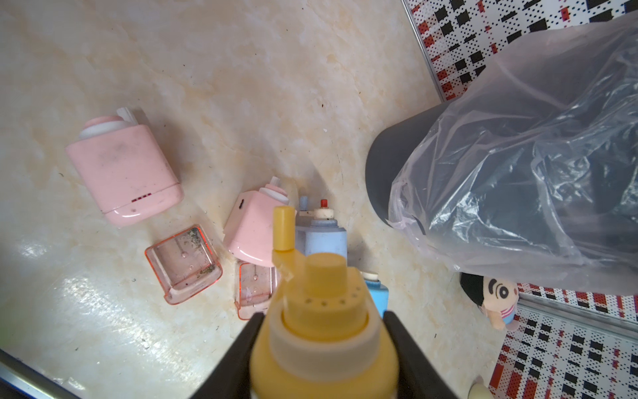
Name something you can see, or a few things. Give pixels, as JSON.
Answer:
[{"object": "yellow sharpener", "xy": [325, 303]}]

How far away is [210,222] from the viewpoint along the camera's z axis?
10.65 inches

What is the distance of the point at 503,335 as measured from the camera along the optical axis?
0.68 m

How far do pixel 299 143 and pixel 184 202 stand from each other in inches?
6.60

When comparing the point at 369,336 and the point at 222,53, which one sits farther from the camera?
the point at 222,53

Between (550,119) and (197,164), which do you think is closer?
(550,119)

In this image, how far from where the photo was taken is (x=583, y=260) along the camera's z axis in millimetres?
177

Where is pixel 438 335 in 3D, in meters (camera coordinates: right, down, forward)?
(0.262, 0.293, 0.506)

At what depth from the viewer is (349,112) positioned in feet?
1.25

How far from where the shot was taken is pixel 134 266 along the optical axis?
23.3 cm

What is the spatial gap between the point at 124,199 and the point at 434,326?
580 millimetres

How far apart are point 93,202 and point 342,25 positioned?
1.342ft

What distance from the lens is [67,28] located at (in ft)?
0.69

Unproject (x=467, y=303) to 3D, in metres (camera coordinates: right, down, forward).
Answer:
(0.369, 0.253, 0.572)

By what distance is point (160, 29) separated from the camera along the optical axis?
0.814ft

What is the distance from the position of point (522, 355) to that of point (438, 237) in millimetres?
820

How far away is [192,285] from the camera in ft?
0.84

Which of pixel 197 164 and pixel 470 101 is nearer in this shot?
pixel 470 101
